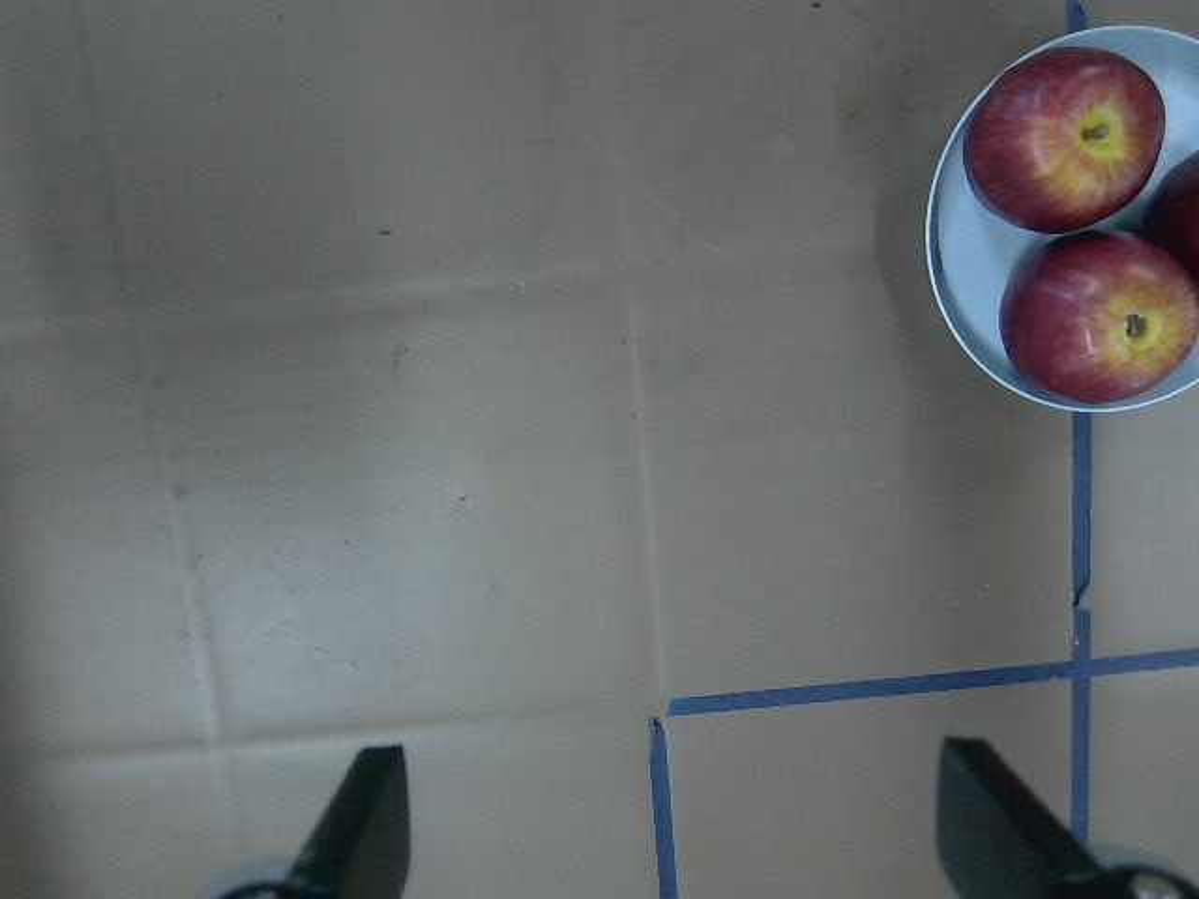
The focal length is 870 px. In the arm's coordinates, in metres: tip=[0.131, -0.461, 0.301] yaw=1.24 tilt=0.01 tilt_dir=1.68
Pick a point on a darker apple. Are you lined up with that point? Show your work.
Darker apple: pixel (1063, 135)
Spot straight below the gripper: (624, 506)
Gap right in the image ~ 0.185 m
Gap up in the image ~ 0.165 m
Image right, in the arm's axes = (cos(yaw), sin(yaw)) = (cos(1.24), sin(1.24)) = (0.325, 0.946)
Image up, in the arm's axes = (-sin(yaw), cos(yaw)) = (-0.946, 0.325)
Move = gap right * image right + gap up * image up = 0.185 * (0.325, 0.946) + 0.165 * (-0.946, 0.325) = (-0.096, 0.229) m
Goal = tip + move = (0.131, -0.461) + (-0.096, 0.229) = (0.035, -0.232) m
Length of the move = sqrt((-0.096)**2 + 0.229**2) = 0.248 m
Lined up (within 0.02 m)? 0.248 >= 0.02, so no
